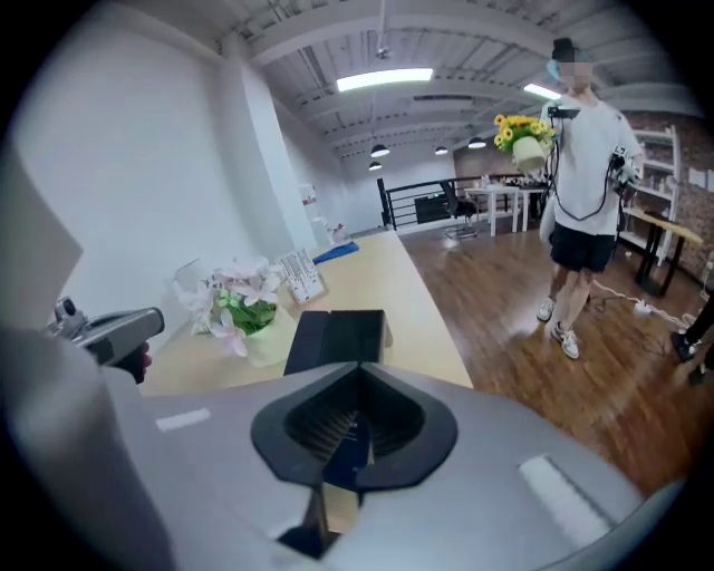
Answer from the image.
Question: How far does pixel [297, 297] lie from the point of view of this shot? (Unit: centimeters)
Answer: about 42.4 centimeters

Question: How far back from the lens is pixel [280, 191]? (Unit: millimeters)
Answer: about 1166 millimeters

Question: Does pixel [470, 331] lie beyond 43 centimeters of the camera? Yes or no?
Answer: yes

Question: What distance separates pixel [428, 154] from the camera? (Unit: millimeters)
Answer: about 4227 millimeters

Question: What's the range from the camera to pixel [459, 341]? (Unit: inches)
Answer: about 39.4 inches

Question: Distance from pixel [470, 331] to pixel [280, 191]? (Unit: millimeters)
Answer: about 1765 millimeters

